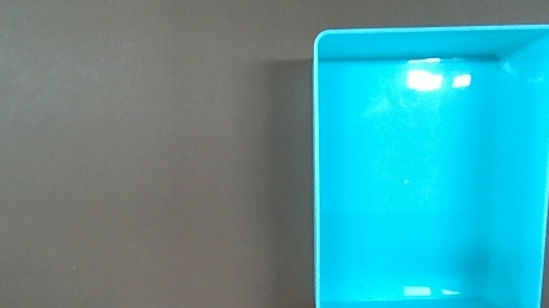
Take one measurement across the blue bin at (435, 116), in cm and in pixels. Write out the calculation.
Physical size ~ 24.8 cm
Opposite edges: (315, 184), (548, 182)
Apparent size = sqrt((548 - 315)**2 + (184 - 182)**2) = 233 px
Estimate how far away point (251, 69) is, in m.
0.557
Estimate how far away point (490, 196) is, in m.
0.584
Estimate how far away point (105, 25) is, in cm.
54.7
